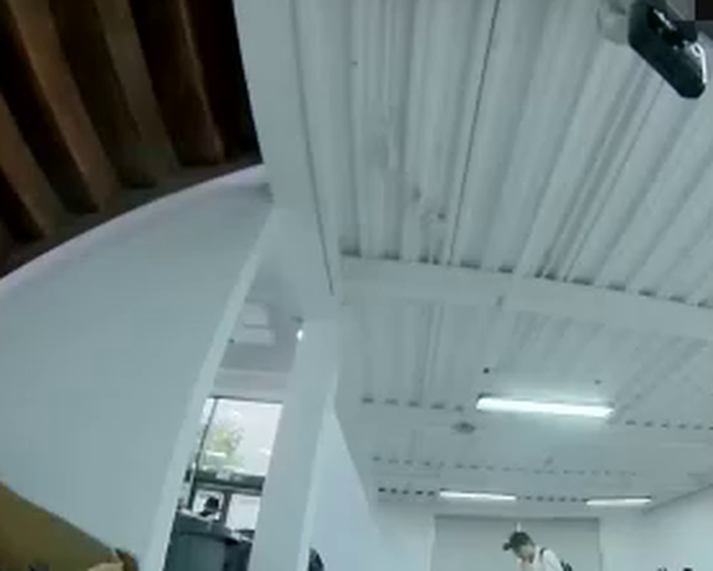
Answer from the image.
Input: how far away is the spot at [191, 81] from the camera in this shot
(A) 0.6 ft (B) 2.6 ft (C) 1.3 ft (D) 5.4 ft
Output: D
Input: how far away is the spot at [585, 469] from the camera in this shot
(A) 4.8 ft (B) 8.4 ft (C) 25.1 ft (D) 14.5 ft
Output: D
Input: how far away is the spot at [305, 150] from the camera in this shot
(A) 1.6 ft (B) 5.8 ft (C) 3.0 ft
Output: B
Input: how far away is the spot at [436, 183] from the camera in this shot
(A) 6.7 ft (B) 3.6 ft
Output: A
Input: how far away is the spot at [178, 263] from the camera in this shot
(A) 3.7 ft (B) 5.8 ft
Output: B
